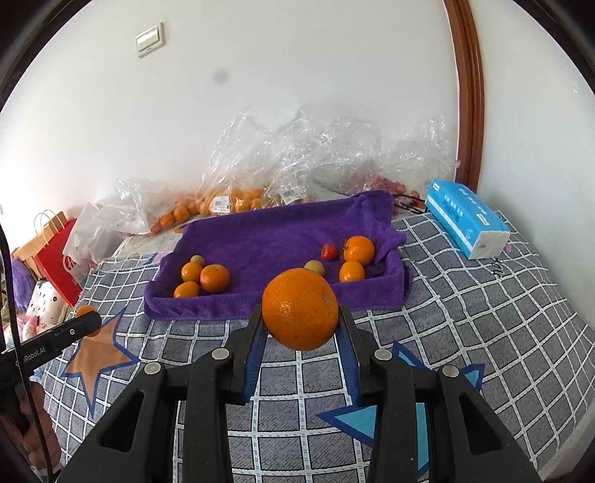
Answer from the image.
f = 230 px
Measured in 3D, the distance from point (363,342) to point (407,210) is 15 inches.
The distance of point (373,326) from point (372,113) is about 19 inches.
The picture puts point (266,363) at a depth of 8 inches.
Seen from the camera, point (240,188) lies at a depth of 19 inches.
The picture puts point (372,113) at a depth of 18 inches.
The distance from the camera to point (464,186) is 13 inches.
